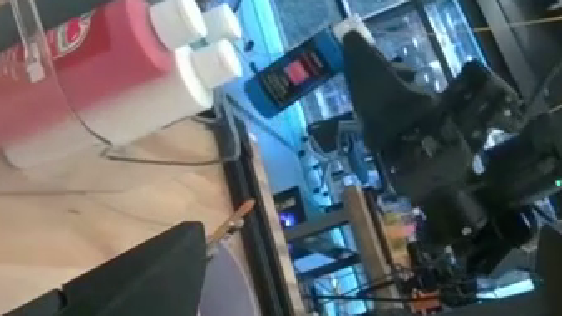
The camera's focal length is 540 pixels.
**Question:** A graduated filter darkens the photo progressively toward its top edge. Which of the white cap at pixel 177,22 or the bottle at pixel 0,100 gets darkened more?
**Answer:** the white cap

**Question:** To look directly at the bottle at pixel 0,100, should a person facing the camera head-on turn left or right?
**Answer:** right

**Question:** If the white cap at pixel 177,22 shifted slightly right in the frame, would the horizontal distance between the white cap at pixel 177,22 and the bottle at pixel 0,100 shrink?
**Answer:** no

